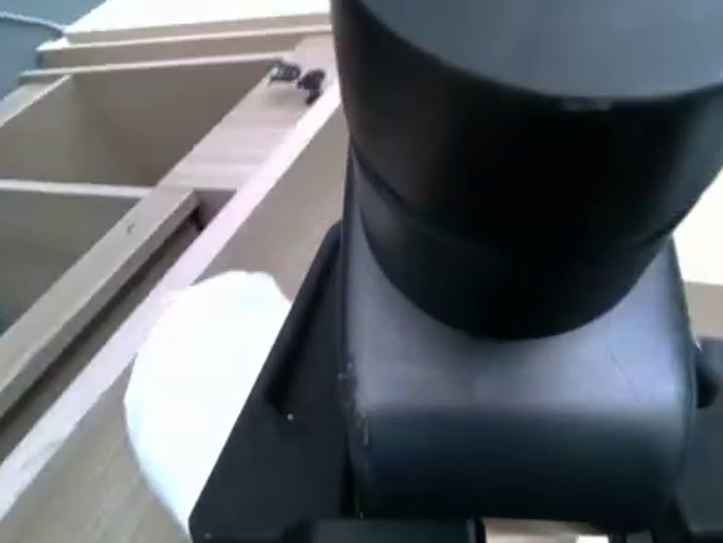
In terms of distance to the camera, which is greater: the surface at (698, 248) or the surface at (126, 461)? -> The surface at (698, 248)
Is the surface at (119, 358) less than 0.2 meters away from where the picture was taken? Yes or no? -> No
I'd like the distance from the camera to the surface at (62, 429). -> Roughly 0.350 meters
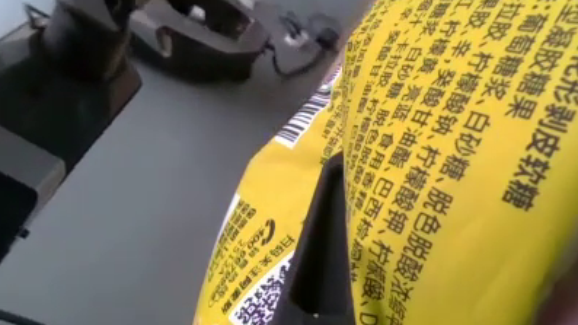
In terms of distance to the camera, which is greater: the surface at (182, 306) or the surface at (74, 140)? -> The surface at (182, 306)
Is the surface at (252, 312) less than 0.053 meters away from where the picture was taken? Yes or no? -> No
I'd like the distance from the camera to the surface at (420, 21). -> Roughly 0.096 meters
